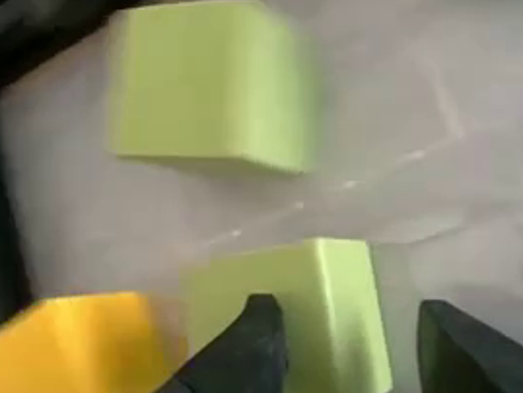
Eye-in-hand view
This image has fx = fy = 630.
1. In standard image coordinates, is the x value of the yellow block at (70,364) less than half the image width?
yes
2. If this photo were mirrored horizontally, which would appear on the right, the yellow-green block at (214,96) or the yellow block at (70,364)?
the yellow block
